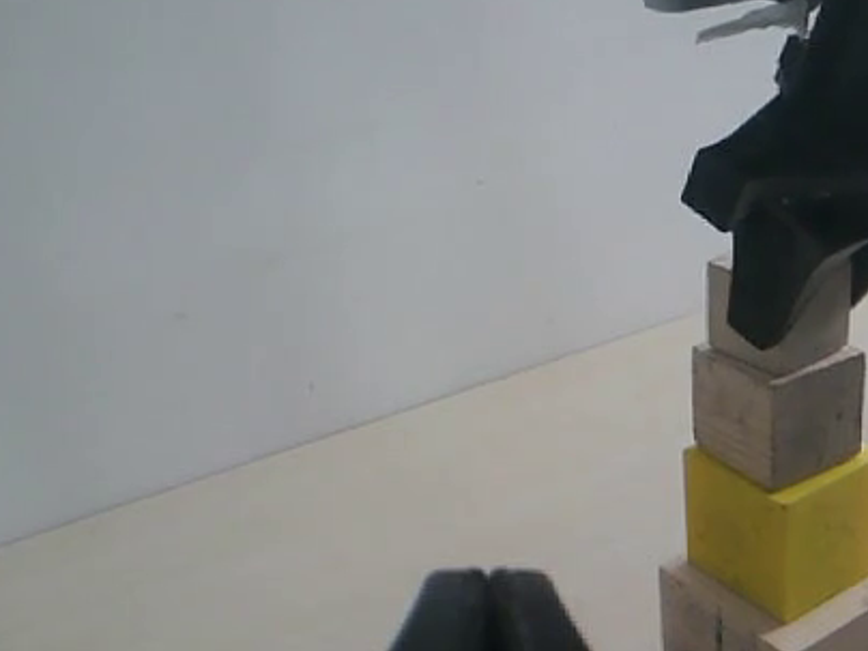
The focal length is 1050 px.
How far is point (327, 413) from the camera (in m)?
0.786
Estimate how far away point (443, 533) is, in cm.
66.5
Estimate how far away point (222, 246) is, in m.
0.703
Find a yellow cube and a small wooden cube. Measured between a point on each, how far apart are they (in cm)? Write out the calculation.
Yellow cube: pixel (787, 548), depth ≈ 43.1 cm
Small wooden cube: pixel (778, 430), depth ≈ 41.6 cm
Difference across the image ≈ 4.9 cm
Depth difference = 43.1 - 41.6 = 1.5 cm
Straight-line distance = sqrt(difference across the image^2 + depth difference^2) = sqrt(4.9^2 + 1.5^2) = 5.1 cm
